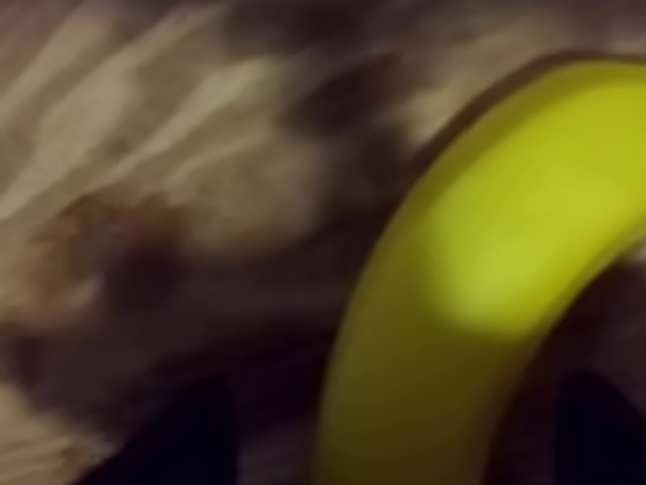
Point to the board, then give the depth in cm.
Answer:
[43, 121], 15.1 cm

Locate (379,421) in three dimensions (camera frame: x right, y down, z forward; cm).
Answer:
(0.9, 2.8, 11.7)

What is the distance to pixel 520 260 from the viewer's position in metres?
0.112

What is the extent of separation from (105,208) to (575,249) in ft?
0.306

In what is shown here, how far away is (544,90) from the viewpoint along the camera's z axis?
0.381ft

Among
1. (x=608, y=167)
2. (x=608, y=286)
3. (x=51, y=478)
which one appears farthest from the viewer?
(x=51, y=478)

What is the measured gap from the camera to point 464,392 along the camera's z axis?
0.378 ft

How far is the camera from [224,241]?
0.492 ft

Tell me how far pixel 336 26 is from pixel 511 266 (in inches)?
2.32

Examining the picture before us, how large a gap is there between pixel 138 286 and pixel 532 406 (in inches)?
3.30

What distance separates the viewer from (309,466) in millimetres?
156

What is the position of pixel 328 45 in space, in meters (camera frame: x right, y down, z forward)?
(0.001, -0.037, 0.141)

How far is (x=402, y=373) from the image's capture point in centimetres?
11.6

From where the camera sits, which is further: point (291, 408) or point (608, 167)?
point (291, 408)

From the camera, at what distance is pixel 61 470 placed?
164 mm

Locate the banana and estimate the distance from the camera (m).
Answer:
(528, 257), 0.112 m

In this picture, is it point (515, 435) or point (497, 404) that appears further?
point (515, 435)

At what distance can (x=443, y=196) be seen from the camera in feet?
0.378

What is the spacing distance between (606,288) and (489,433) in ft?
0.126
